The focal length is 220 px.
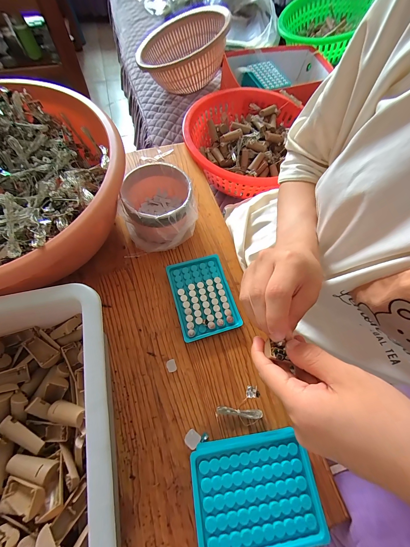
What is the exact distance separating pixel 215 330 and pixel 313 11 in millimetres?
1261

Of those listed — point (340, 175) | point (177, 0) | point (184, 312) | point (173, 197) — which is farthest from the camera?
point (177, 0)

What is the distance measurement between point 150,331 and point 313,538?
0.29m

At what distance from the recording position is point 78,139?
39.2 centimetres

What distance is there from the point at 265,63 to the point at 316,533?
3.350 feet

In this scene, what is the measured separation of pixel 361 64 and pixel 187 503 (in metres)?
0.50

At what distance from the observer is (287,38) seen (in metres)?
0.78

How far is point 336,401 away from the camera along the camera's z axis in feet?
0.45

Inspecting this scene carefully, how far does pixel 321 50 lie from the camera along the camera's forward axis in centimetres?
72.8

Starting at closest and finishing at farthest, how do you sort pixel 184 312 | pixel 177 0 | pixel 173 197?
1. pixel 184 312
2. pixel 173 197
3. pixel 177 0

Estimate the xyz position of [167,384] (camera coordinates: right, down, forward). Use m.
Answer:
(-0.055, 0.161, 0.326)

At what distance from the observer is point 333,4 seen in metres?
0.83

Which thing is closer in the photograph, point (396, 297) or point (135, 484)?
point (396, 297)

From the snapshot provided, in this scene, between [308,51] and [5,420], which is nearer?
[5,420]

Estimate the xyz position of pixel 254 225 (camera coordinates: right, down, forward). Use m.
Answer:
(0.093, -0.091, 0.418)

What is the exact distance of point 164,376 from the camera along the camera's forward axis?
330 mm

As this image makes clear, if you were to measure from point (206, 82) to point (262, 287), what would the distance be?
2.656 ft

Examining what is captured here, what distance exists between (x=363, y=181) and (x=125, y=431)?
0.40 m

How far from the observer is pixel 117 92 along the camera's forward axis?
1416 mm

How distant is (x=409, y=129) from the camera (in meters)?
0.17

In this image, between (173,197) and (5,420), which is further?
(173,197)

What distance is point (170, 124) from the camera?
688 mm

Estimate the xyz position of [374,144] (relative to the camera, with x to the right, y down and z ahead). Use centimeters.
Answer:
(14.3, -10.9, 18.9)
